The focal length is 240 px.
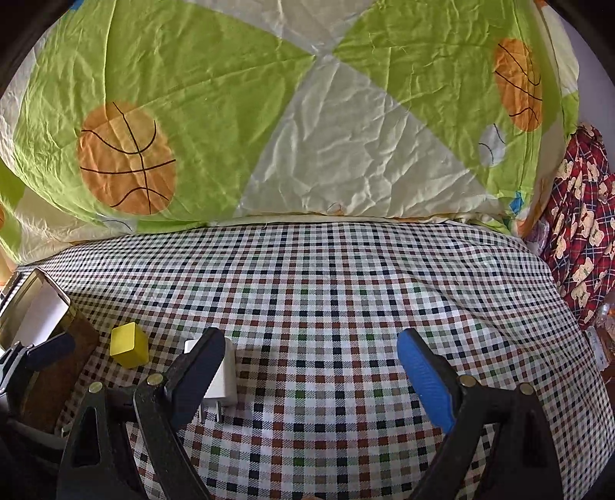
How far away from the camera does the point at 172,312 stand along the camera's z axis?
0.196 metres

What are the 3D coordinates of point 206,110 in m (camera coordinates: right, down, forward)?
(-0.104, -0.155, 0.184)

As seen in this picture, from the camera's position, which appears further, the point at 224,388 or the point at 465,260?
the point at 465,260

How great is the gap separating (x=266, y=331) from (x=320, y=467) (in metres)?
0.114

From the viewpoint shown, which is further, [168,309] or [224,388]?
[168,309]

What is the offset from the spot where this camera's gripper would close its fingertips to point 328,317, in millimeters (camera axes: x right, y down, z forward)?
(14, 8, 68)

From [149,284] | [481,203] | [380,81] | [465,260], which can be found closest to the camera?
[380,81]

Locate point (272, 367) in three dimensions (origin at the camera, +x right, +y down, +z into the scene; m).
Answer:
(-0.027, 0.075, 0.160)

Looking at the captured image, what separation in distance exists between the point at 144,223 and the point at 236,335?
0.222m

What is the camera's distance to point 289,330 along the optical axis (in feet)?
0.611

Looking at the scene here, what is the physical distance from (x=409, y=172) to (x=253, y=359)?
261 millimetres

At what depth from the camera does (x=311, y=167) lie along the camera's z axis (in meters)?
0.245

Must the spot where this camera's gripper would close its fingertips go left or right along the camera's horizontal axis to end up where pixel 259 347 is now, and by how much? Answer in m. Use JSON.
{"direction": "left", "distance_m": 0.040}

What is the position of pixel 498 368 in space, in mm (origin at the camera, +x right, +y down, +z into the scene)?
(165, 91, 143)

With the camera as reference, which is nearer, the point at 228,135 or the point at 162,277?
the point at 228,135

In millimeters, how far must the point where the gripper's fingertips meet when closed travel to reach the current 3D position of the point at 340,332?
63

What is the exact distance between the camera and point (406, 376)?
0.497 ft

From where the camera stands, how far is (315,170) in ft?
0.812

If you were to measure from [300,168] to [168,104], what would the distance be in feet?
0.545

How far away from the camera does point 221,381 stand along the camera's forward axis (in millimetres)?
132

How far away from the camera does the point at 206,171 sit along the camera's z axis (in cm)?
22.7

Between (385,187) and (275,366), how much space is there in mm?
229

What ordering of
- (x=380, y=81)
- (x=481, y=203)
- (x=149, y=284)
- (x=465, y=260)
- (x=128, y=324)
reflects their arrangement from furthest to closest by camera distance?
1. (x=481, y=203)
2. (x=465, y=260)
3. (x=149, y=284)
4. (x=380, y=81)
5. (x=128, y=324)

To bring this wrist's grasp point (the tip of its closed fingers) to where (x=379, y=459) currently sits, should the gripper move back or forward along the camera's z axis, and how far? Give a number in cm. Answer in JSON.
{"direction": "back", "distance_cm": 2.3}

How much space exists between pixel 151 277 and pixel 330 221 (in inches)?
9.19

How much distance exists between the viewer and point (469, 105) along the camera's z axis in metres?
0.194

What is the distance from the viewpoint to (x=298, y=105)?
19.7 centimetres
